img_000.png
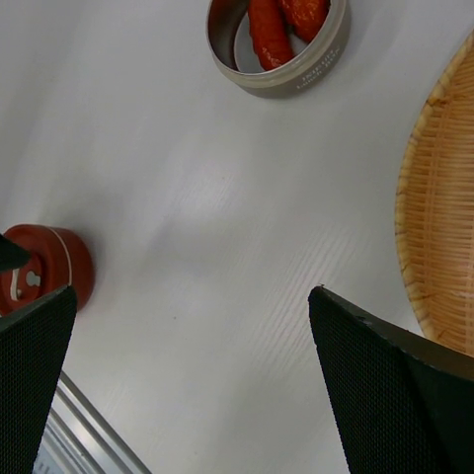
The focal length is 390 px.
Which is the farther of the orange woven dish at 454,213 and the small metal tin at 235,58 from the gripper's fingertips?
small metal tin
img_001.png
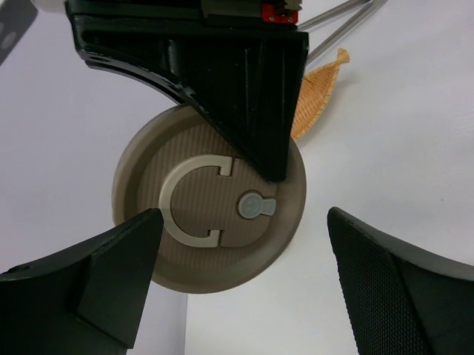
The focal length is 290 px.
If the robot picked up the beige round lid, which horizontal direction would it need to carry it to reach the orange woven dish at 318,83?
right
